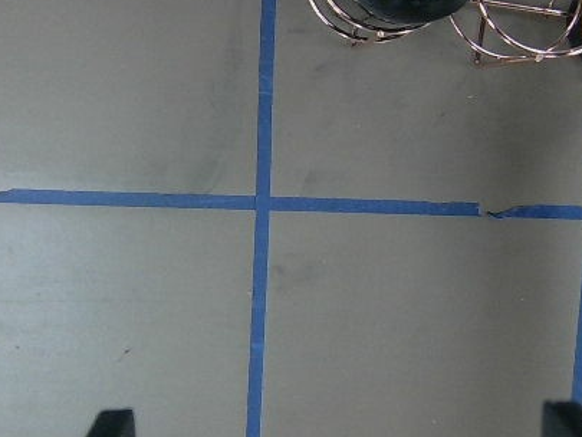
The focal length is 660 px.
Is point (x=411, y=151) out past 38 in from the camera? no
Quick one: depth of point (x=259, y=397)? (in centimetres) 49.0
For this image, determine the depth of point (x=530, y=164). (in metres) 0.468
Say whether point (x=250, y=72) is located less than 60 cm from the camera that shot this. yes
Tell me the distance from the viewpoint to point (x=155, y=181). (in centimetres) 46.0
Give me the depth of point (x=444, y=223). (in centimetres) 47.3
